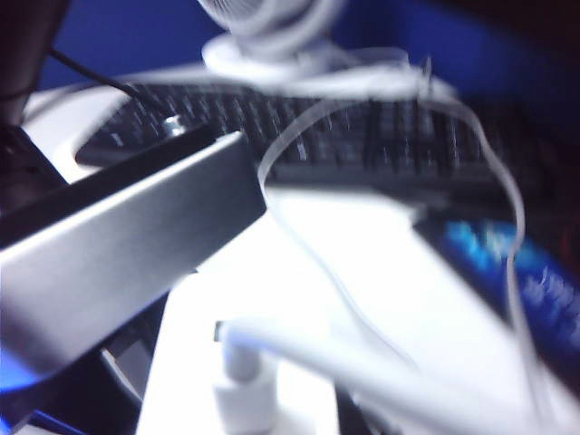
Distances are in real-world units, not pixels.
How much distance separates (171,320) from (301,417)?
0.101ft

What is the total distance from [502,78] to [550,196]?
17.4cm

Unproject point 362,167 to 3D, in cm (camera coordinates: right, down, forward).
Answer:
(6.1, -4.5, 37.8)

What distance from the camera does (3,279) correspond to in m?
0.060

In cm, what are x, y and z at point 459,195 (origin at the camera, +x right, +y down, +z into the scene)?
(14.5, -1.8, 36.5)

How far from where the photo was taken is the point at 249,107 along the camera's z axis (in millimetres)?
460

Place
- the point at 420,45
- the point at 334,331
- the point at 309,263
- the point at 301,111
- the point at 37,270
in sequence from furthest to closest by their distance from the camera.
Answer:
1. the point at 420,45
2. the point at 301,111
3. the point at 309,263
4. the point at 334,331
5. the point at 37,270

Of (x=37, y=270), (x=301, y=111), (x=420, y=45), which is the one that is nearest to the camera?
(x=37, y=270)

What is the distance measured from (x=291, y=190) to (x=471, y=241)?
0.165 metres

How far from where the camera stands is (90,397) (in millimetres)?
140

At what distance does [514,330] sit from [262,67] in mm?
496

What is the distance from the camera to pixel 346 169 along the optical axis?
1.237ft

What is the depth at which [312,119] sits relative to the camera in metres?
0.442

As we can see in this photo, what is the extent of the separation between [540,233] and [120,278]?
0.333 m

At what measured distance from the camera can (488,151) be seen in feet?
1.295

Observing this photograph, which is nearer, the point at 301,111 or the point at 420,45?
the point at 301,111

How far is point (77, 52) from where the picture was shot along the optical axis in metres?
0.598

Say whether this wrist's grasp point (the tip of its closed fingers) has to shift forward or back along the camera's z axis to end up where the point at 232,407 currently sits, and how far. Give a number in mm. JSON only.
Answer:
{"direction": "back", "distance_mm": 25}

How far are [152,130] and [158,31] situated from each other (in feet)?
0.842

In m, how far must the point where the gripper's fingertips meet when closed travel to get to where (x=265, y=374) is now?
0.025

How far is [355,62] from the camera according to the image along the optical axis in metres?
0.645

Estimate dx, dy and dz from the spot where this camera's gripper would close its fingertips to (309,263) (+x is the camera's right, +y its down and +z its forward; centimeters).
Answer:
(2.0, 0.0, 22.9)

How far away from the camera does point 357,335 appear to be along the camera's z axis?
10.83 inches

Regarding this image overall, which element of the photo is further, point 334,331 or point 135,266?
point 334,331

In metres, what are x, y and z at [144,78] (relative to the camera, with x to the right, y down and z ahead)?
(-0.232, -0.212, 0.637)

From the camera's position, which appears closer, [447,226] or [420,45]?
[447,226]

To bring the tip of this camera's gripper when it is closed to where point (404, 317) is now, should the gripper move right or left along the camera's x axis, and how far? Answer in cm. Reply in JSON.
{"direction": "right", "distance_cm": 8.5}
